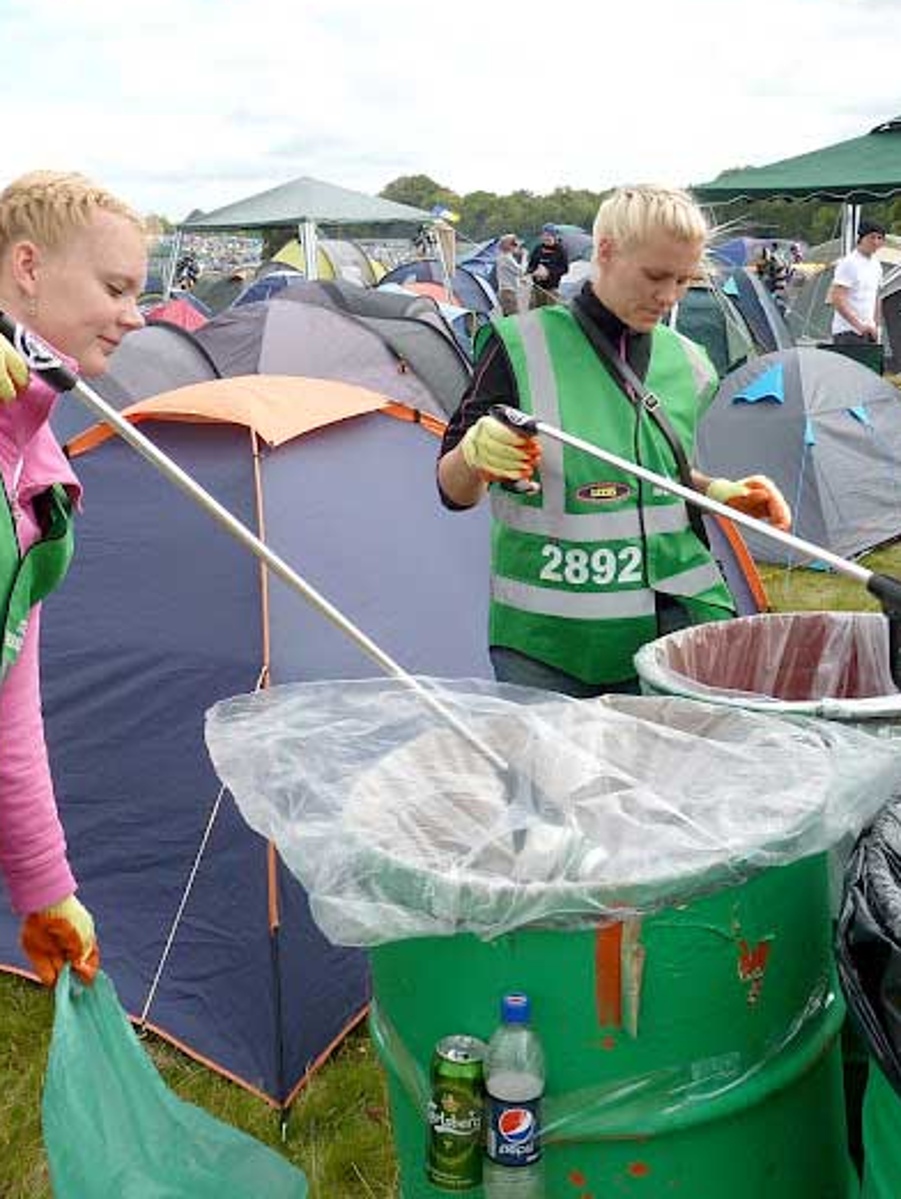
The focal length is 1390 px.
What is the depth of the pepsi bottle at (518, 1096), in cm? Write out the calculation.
Edge pixels: (515, 993), (515, 1198)
True size ≈ 22.7 cm
Apparent size = 1198 - 993 = 205 px
Depth = focal length · true size / apparent size = 1390 · 22.7 / 205 = 153.9 cm
